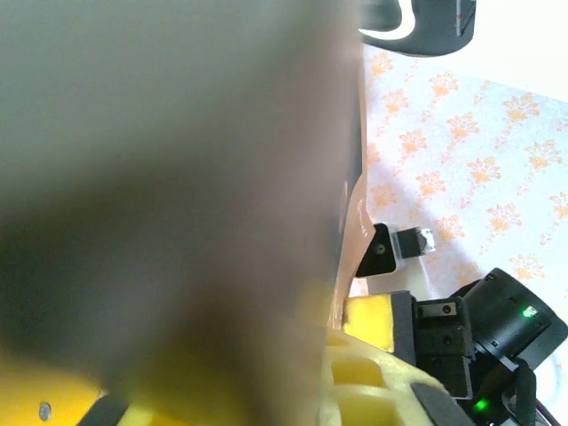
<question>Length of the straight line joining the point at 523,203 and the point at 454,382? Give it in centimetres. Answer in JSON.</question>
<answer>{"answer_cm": 53.5}</answer>
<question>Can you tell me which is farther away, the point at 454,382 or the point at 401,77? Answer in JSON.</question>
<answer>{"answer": "point at 401,77"}</answer>
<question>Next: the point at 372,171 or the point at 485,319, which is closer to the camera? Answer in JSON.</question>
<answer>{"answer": "point at 485,319"}</answer>
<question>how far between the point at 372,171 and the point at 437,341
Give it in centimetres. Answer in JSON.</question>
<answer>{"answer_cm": 55.5}</answer>
